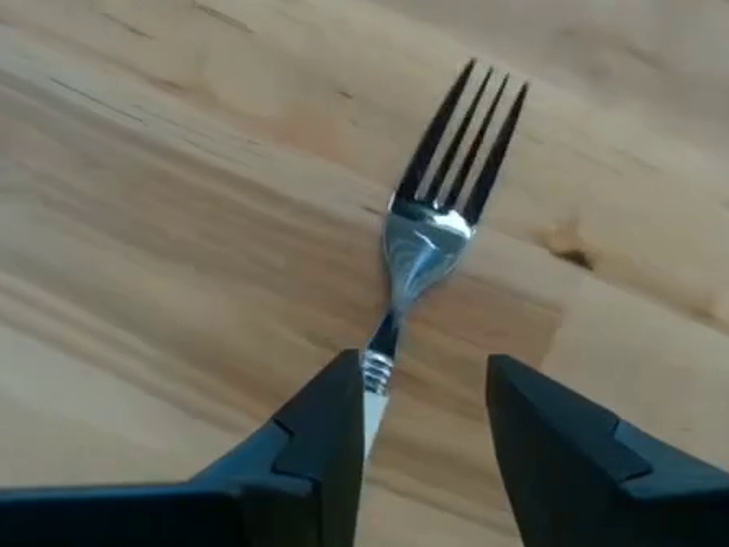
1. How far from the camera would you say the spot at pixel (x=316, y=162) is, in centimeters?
The range from the camera to the spot at pixel (x=316, y=162) is 14.4 centimeters.
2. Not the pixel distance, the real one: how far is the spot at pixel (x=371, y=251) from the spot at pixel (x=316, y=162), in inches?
Straight-line distance, the spot at pixel (x=371, y=251) to the spot at pixel (x=316, y=162): 1.1 inches.
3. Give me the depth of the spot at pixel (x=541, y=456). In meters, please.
The spot at pixel (x=541, y=456) appears at a camera distance of 0.076 meters.
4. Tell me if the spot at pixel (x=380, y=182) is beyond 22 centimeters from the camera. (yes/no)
No
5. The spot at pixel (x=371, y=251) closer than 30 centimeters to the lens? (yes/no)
Yes
